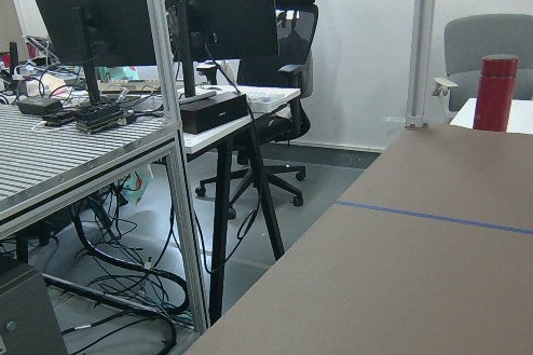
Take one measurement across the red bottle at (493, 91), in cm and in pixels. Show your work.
Real size ≈ 5.9 cm
Opposite edges: (479, 90), (511, 94)
Apparent size = √((511 − 479)² + (94 − 90)²) = 32 px
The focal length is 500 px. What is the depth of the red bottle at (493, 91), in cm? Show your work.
Depth = focal length × real size / apparent size = 500 × 5.9 / 32 = 92.2 cm
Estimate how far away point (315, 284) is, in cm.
55.4
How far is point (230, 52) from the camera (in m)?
1.62
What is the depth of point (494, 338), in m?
0.46
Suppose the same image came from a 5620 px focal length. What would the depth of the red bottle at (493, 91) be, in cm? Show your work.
Depth = focal length × real size / apparent size = 5620 × 5.9 / 32 = 1036.2 cm
